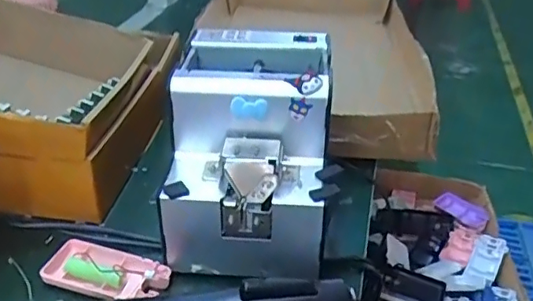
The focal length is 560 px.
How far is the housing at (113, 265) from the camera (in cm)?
44.1
